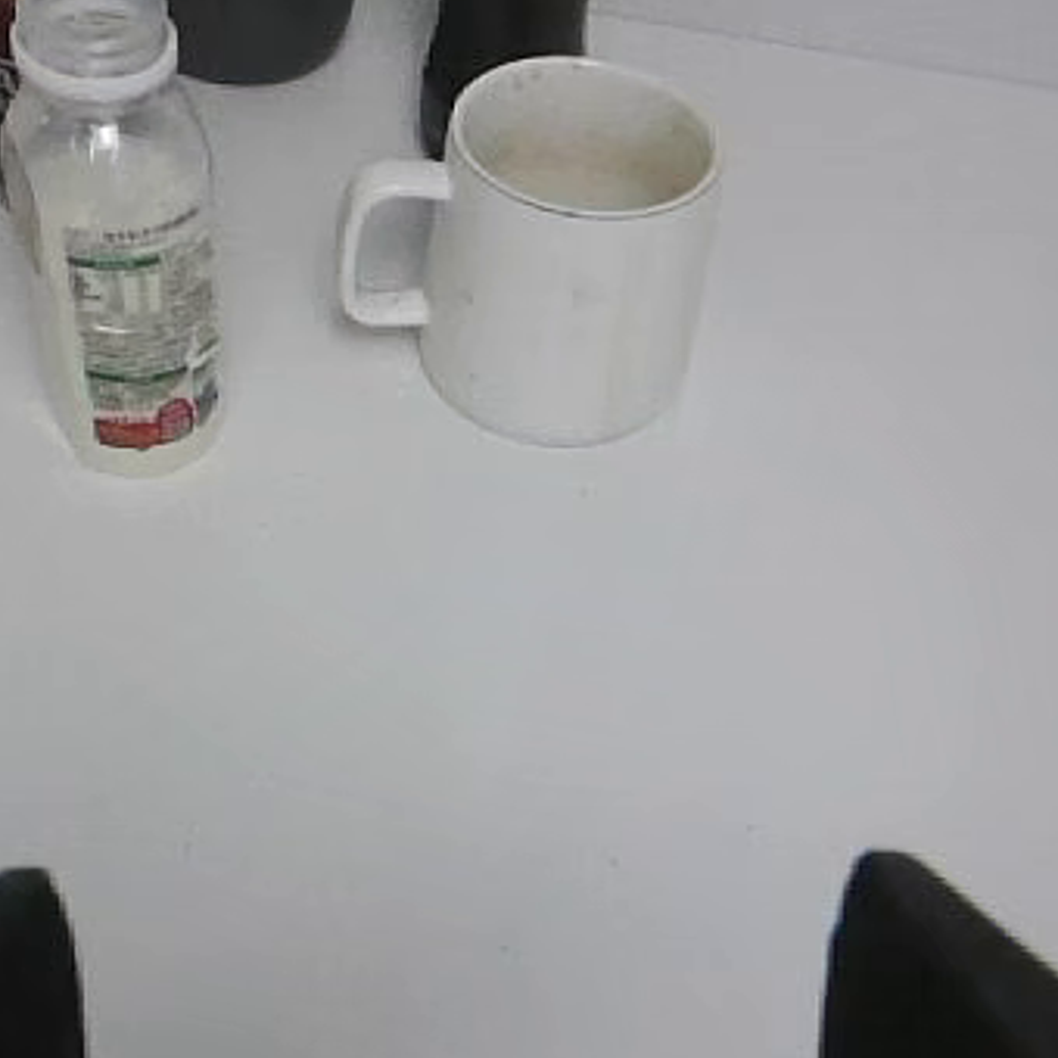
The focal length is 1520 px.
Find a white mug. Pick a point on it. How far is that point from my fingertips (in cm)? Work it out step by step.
Where the fingertips would meet: at (464, 986), depth ≈ 12.1 cm
White mug: at (552, 315), depth ≈ 44.8 cm
Forward = object depth - fingertip depth = 44.8 - 12.1 = 32.7 cm
Right of the fingertips ≈ 2.3 cm
Down from the fingertips ≈ -12.8 cm
Distance = √(forward² + right² + down²) = √(32.7² + 2.3² + (-12.8)²) = 35.2 cm
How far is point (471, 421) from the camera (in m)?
0.485
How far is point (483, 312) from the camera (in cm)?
45.7
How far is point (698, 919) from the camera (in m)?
0.386
